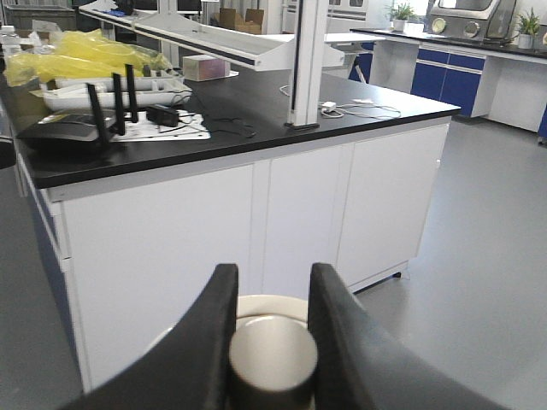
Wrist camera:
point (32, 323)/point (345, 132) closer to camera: Point (345, 132).
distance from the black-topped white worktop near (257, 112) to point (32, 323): 1.12 meters.
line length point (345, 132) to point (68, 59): 0.97 meters.
